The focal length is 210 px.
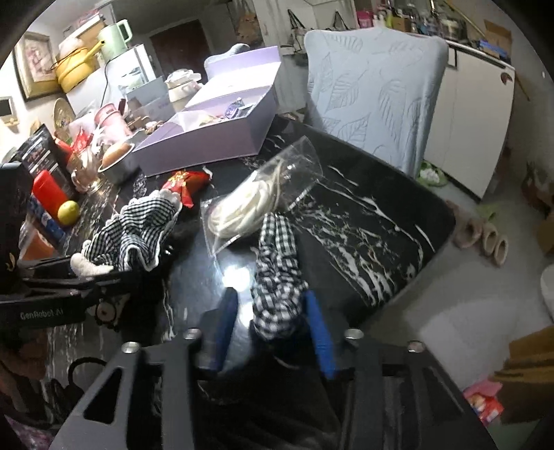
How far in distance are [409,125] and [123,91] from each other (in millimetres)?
923

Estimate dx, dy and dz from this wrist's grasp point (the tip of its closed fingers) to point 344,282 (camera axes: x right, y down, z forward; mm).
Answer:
(49, -5, 11)

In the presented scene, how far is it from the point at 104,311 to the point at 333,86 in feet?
2.180

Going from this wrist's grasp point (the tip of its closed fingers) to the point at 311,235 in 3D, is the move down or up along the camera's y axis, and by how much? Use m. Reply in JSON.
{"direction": "up", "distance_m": 0.037}

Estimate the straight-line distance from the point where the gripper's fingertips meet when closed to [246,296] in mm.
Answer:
29

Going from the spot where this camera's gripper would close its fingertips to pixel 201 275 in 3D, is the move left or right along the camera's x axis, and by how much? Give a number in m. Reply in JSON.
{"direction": "left", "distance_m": 0.060}

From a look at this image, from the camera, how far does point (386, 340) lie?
0.688m

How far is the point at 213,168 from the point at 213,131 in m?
0.053

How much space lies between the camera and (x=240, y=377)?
0.113 metres

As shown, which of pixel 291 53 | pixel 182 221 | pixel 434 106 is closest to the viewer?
pixel 182 221

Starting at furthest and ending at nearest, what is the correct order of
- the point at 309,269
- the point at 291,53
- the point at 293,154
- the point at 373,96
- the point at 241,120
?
the point at 291,53 → the point at 373,96 → the point at 241,120 → the point at 293,154 → the point at 309,269

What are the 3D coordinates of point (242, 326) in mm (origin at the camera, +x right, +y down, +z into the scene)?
(-21, 62, 136)

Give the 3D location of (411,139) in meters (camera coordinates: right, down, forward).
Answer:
(0.297, -0.209, 0.354)

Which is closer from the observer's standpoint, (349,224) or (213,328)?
(213,328)

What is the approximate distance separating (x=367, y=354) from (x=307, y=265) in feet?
0.313

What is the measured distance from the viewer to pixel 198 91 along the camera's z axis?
46.0 cm

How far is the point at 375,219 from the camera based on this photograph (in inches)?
6.61

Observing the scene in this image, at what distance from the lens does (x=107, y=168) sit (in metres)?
0.305

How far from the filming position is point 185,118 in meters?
0.353

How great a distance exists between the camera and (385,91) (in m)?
0.357

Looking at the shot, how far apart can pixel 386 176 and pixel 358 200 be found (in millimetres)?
55

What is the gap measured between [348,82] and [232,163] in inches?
16.69

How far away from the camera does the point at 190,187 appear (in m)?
0.229

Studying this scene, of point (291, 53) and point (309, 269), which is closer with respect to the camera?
point (309, 269)

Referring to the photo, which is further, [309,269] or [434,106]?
[434,106]

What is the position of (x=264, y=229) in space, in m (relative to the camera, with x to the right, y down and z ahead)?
(-0.006, -0.005, 0.153)

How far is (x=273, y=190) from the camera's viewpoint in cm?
17.9
